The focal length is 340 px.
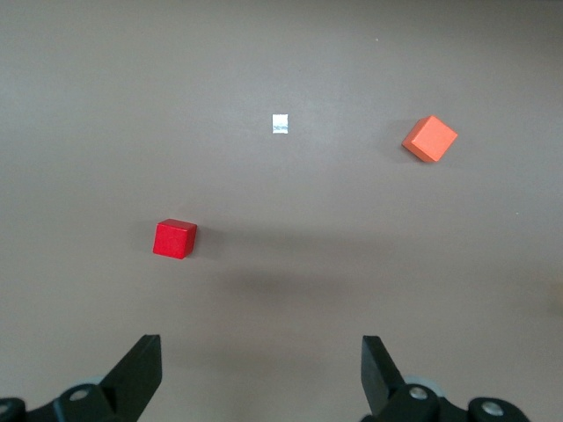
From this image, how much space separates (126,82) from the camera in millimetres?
542

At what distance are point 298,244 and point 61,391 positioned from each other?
0.527 m

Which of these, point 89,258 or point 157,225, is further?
point 89,258

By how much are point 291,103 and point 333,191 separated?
0.155 metres

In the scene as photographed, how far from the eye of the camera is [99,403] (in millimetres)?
100

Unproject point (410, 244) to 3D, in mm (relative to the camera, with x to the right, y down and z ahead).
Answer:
(210, 50, 566)

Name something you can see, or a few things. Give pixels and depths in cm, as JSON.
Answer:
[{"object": "orange-red cube", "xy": [430, 138], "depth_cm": 49.2}, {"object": "red cube", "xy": [174, 238], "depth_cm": 52.7}]

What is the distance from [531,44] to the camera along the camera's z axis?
51.2 centimetres

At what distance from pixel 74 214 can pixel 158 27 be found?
0.339 meters

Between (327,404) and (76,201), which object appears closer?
(76,201)

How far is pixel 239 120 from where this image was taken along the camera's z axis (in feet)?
1.787

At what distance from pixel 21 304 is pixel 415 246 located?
2.301 ft

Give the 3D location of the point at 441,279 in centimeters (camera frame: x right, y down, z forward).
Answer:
(26.5, 10.9, 57.3)

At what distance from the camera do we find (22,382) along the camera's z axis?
63.3 cm

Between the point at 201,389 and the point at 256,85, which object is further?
the point at 201,389

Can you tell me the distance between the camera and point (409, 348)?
594 millimetres

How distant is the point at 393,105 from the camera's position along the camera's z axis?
53.3cm

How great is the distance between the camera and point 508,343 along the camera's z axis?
0.586 m
